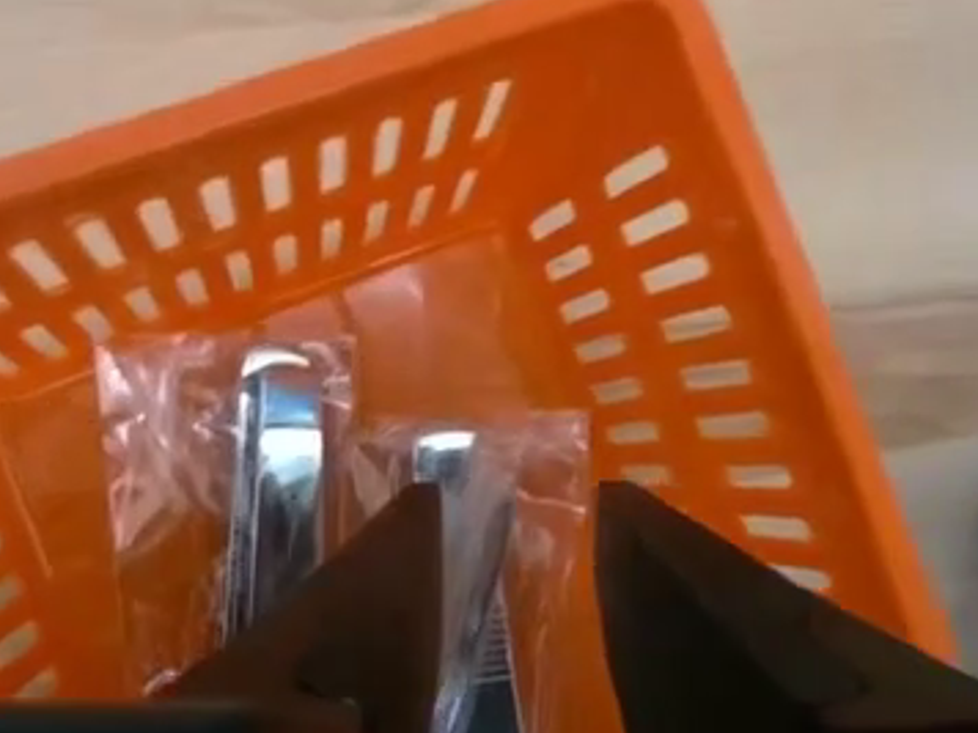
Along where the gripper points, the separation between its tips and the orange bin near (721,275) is 1.2 centimetres.
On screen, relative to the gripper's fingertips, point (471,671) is lower.
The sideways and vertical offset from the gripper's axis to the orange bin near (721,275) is 2.4 centimetres to the right and 2.8 centimetres up.
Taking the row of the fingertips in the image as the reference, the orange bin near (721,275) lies above it.
